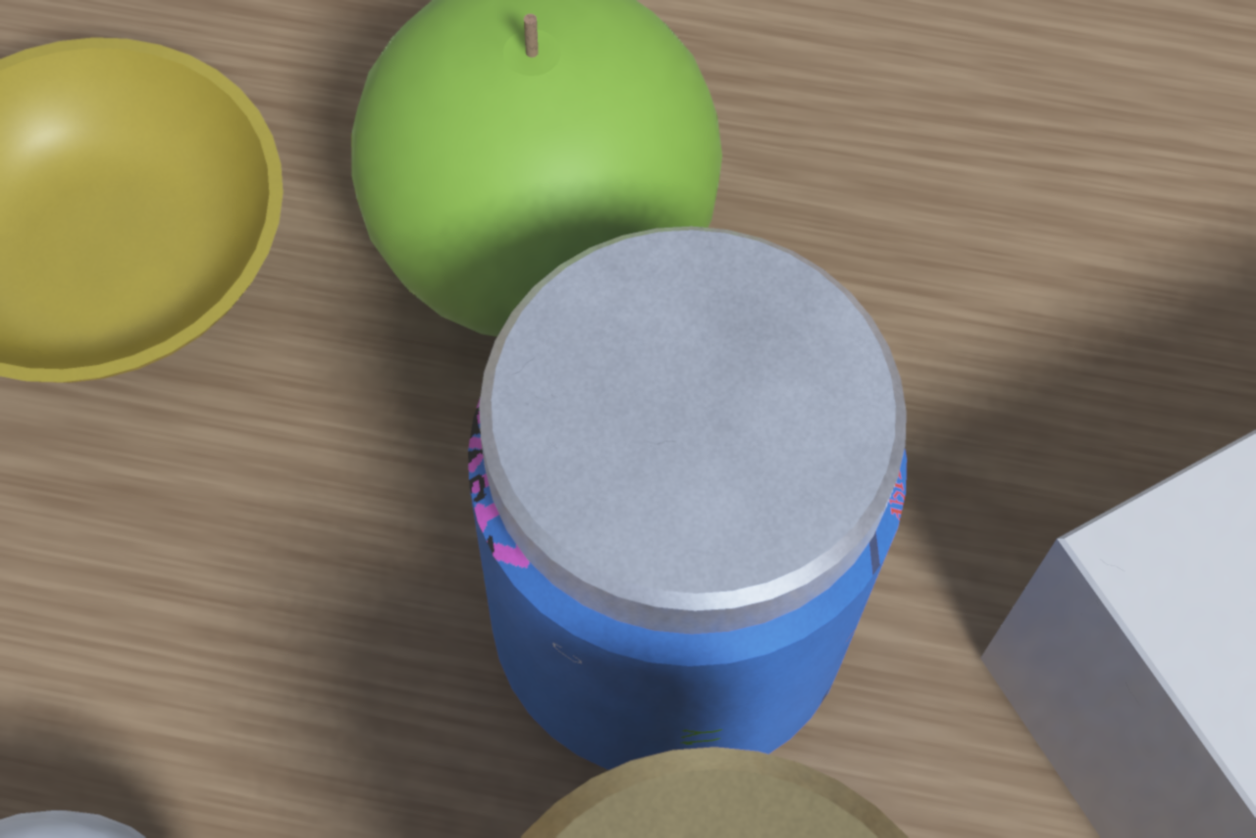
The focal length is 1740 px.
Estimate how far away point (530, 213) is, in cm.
33.7
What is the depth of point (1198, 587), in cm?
29.8
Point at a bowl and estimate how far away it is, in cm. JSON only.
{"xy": [124, 205], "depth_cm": 40.3}
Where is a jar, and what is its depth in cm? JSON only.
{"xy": [683, 491], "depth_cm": 27.0}
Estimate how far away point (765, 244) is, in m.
0.289
